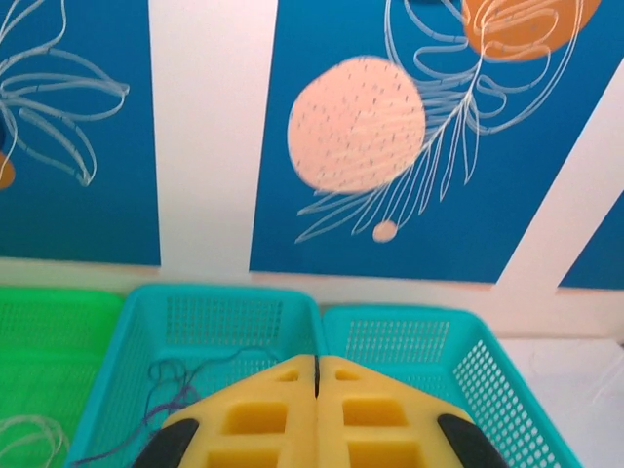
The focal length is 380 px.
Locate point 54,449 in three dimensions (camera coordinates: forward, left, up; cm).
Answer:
(43.2, 29.4, -24.6)

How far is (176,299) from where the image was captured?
0.54 meters

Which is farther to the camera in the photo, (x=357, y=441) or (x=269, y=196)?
(x=269, y=196)

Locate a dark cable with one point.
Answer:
[180, 385]

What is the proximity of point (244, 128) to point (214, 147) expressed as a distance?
4.3 centimetres

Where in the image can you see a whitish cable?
(26,419)

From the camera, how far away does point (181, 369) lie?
0.55 meters

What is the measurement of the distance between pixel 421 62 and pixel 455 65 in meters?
0.04

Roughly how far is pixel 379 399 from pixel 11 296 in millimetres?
587

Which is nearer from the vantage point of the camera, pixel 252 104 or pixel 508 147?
pixel 252 104

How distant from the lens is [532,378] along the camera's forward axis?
2.138 ft

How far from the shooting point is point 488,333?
0.57 meters

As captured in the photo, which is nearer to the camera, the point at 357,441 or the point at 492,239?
the point at 357,441

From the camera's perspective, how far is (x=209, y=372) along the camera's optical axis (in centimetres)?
55.0

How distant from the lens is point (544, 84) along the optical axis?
46.4cm

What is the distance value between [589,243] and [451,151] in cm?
32.4

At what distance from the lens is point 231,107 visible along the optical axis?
43.3cm

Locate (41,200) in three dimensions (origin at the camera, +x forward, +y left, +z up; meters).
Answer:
(0.463, 0.331, 0.040)

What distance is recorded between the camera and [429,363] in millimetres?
625
